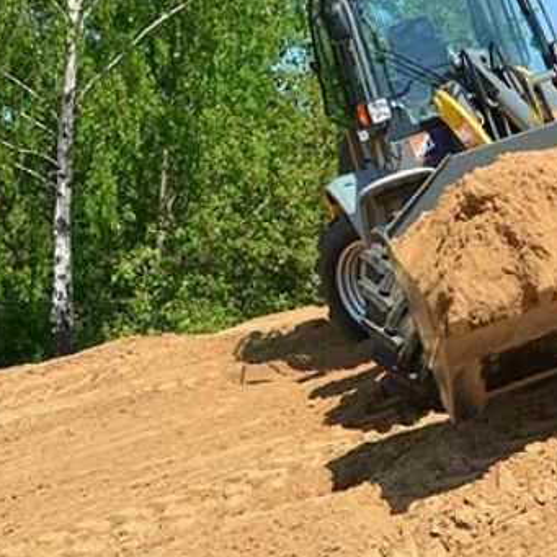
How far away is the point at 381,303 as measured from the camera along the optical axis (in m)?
6.02

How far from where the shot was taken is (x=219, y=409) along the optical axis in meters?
8.41

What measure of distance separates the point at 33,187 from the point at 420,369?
37.3ft

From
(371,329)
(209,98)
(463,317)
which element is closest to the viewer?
(463,317)

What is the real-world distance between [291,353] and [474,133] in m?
3.39

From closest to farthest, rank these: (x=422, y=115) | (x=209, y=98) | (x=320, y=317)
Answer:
(x=422, y=115) < (x=320, y=317) < (x=209, y=98)

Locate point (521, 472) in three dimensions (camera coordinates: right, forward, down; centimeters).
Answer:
(98, 506, 78)

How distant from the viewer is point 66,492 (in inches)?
273

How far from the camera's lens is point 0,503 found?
694cm

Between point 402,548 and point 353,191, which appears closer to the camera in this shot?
point 402,548

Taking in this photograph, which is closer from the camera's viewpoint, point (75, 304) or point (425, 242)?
point (425, 242)

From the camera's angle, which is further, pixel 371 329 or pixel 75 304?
pixel 75 304

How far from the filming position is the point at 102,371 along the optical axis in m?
11.2

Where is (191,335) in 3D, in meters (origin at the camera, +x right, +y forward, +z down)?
(-0.94, 13.84, 0.62)

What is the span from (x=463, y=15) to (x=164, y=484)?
3.62 meters

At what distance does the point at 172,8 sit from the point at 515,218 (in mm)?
12333

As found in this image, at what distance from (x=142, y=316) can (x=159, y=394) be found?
22.2ft

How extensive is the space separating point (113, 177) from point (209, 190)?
1817mm

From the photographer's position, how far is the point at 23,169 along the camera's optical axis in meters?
15.5

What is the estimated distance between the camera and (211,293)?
1605 centimetres

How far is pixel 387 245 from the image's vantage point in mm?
5218

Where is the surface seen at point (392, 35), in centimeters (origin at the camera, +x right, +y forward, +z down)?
(74, 806, -159)

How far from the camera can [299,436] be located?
704 cm
